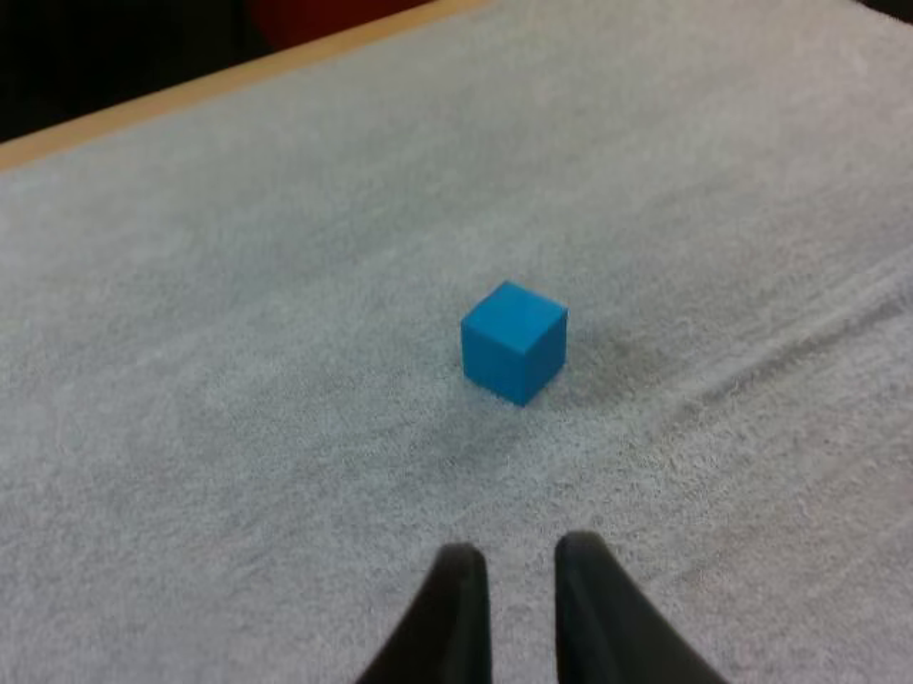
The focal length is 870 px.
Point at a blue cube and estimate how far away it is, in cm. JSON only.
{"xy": [514, 339], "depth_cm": 38.2}
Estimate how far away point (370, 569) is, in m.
0.349
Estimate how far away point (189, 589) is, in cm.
34.8
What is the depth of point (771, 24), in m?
0.613
